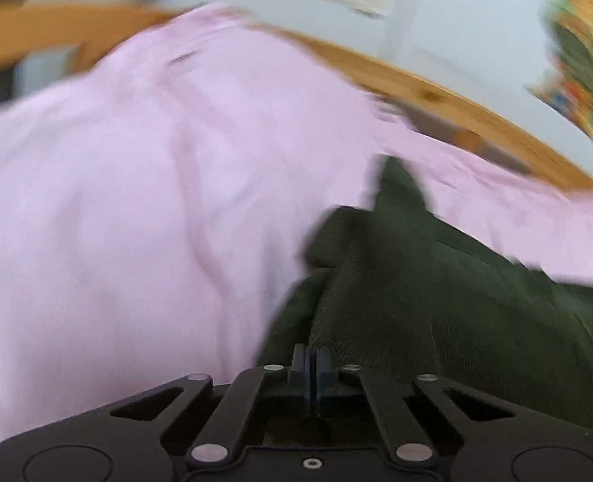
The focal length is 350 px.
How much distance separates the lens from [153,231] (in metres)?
0.216

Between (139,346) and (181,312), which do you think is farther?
(181,312)

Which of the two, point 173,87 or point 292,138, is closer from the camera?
point 173,87

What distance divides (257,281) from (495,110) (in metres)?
0.688

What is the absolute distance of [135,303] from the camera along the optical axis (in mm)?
179

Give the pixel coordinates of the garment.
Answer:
[472, 320]

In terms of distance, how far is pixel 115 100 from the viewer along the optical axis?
0.946 feet

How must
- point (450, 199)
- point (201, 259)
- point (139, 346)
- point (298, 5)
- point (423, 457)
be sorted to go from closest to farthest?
point (423, 457) → point (139, 346) → point (201, 259) → point (450, 199) → point (298, 5)

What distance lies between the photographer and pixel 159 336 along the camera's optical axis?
18.1 centimetres

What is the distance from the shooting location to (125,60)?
0.338 metres

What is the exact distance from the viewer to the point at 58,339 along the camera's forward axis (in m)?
0.137

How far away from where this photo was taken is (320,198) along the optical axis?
0.390 meters

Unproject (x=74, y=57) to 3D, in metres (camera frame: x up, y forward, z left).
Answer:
(0.222, 0.308, 0.264)

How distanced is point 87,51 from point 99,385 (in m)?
0.382

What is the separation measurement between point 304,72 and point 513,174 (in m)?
0.471

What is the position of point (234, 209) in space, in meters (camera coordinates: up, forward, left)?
(0.026, 0.276, 0.050)

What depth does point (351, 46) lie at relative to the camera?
64.3 cm

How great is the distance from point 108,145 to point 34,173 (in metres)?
0.066
